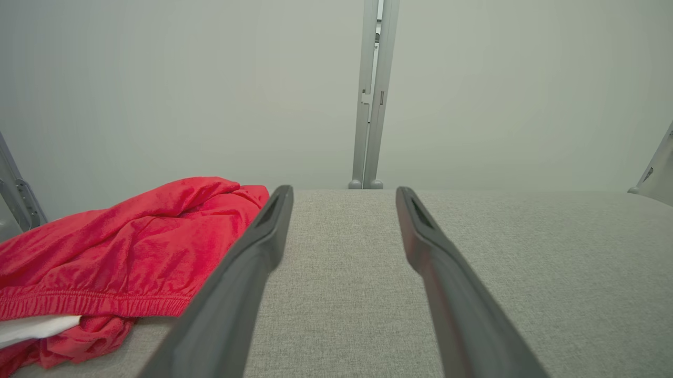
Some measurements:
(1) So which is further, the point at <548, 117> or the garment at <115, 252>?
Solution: the point at <548, 117>
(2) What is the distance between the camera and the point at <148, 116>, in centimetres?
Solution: about 66.5 cm
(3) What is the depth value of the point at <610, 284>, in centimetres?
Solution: about 27.5 cm
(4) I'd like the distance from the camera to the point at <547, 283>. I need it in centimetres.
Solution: about 27.4 cm
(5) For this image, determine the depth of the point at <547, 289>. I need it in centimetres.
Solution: about 26.7 cm
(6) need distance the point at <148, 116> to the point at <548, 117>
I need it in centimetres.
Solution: about 111.5 cm
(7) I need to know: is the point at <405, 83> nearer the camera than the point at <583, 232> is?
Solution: no
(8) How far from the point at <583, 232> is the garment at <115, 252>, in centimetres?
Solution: about 57.5 cm
